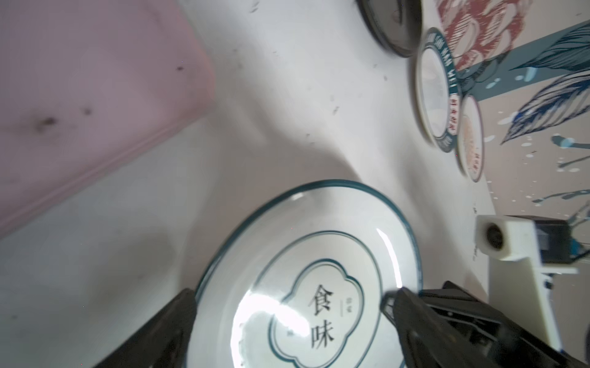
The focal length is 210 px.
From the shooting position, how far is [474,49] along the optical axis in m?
0.412

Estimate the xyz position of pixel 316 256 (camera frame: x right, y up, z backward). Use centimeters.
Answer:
(1.6, -4.9, -14.2)

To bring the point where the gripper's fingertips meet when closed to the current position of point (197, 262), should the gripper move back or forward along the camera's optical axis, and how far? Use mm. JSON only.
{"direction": "forward", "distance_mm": 22}

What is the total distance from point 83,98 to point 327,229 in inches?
5.21

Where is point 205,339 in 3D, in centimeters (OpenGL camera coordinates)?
(-4.7, -7.9, -11.0)

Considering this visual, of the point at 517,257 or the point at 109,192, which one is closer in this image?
the point at 109,192

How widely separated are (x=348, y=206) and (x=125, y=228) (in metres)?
0.126

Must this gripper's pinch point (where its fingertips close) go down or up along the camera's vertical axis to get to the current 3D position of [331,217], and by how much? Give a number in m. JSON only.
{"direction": "up", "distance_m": 0.027}

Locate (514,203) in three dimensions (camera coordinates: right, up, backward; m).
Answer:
(0.678, -0.070, -0.633)

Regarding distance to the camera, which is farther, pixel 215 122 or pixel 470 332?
pixel 470 332

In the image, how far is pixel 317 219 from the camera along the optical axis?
0.137 meters

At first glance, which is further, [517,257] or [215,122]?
[517,257]

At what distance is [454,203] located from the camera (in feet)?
1.353

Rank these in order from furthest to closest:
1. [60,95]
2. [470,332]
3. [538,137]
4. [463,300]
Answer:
[538,137] → [463,300] → [470,332] → [60,95]

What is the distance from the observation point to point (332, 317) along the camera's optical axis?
0.154 m

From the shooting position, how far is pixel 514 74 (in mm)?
414

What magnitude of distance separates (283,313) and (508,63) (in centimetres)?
58.6

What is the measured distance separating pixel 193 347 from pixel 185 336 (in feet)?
0.094

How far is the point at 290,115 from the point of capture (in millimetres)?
160

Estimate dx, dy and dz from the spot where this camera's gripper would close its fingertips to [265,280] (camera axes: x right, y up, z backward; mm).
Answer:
(-17, -7, -32)

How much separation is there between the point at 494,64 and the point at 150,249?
0.622 meters

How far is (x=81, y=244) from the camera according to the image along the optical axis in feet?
0.288

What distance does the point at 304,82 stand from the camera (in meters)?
0.170

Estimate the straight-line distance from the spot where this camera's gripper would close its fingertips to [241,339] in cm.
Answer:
5.6

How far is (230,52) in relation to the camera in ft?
0.433

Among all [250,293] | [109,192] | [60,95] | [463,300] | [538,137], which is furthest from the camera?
[538,137]

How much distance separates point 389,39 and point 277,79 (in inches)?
6.93
